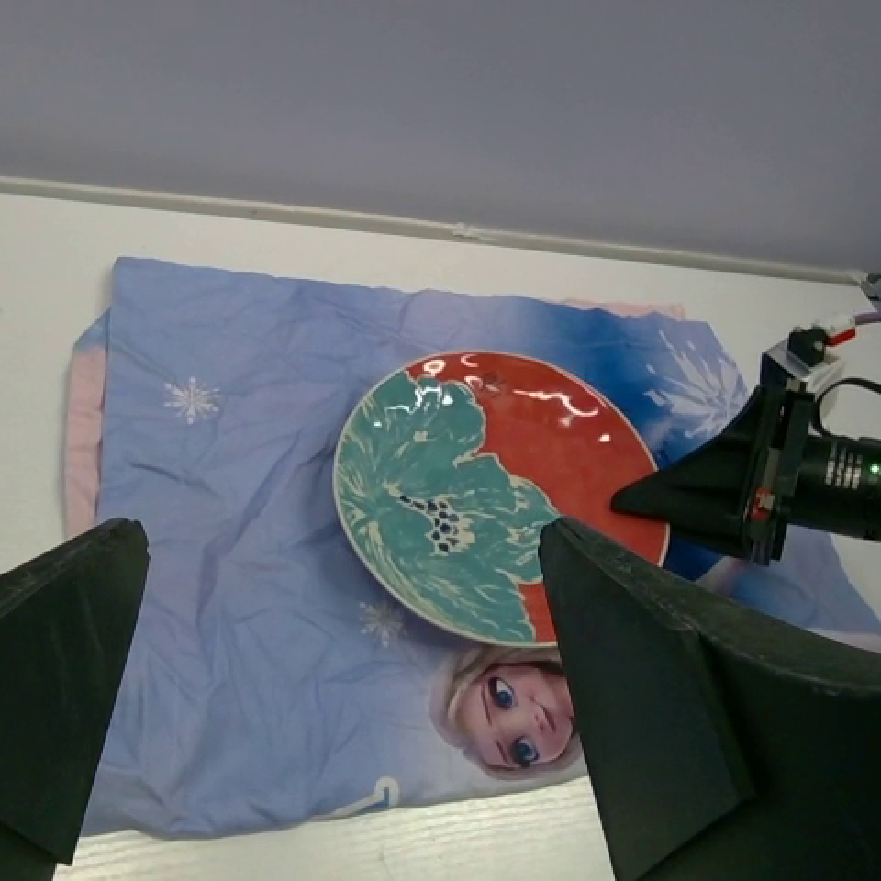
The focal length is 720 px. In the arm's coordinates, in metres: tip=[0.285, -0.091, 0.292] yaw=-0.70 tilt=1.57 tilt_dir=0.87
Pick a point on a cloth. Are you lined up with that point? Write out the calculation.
Cloth: at (287, 698)
Going straight down, the gripper lands at: (232, 815)
Gap right in the picture ≈ 0.024 m
Gap up in the picture ≈ 0.060 m
Picture right, in the arm's axes = (cos(yaw), sin(yaw)) = (cos(-0.70), sin(-0.70)) = (0.765, -0.644)
Picture up, in the arm's axes = (-sin(yaw), cos(yaw)) = (0.644, 0.765)
Move = gap right · picture right + gap up · picture up = 0.024 · (0.765, -0.644) + 0.060 · (0.644, 0.765) = (0.057, 0.030) m
Target = tip + move = (0.285, -0.091) + (0.057, 0.030) = (0.342, -0.061) m
Distance to move = √(0.057² + 0.030²) = 0.064 m
Lined up (within 0.02 m)? 0.064 ≥ 0.02, so no
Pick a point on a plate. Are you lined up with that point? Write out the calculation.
Plate: at (470, 448)
Going straight down, the gripper lands at: (232, 815)
Gap right in the picture ≈ 0.137 m
Gap up in the picture ≈ 0.235 m
Picture right, in the arm's axes = (cos(yaw), sin(yaw)) = (cos(-0.70), sin(-0.70)) = (0.765, -0.644)
Picture up, in the arm's axes = (-sin(yaw), cos(yaw)) = (0.644, 0.765)
Move = gap right · picture right + gap up · picture up = 0.137 · (0.765, -0.644) + 0.235 · (0.644, 0.765) = (0.256, 0.092) m
Target = tip + move = (0.285, -0.091) + (0.256, 0.092) = (0.541, 0.001) m
Distance to move = √(0.256² + 0.092²) = 0.272 m
Lined up (within 0.02 m)? 0.272 ≥ 0.02, so no
